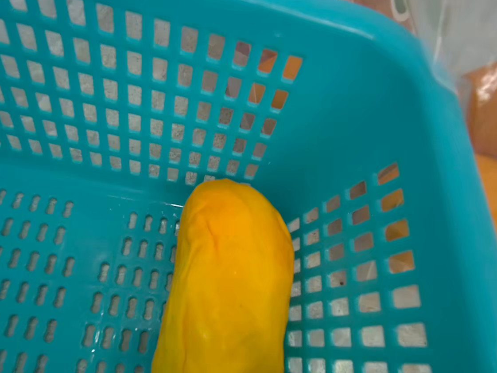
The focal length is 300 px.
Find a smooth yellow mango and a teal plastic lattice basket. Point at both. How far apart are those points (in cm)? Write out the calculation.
Smooth yellow mango: at (218, 368), depth ≈ 10.4 cm
Teal plastic lattice basket: at (23, 96), depth ≈ 14.5 cm
Difference across the image ≈ 14.1 cm
Depth difference = 14.5 - 10.4 = 4.1 cm
Total distance = sqrt(difference across the image^2 + depth difference^2) = sqrt(14.1^2 + 4.1^2) = 14.7 cm
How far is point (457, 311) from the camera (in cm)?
7.9
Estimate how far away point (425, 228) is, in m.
0.092
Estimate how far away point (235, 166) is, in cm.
16.2
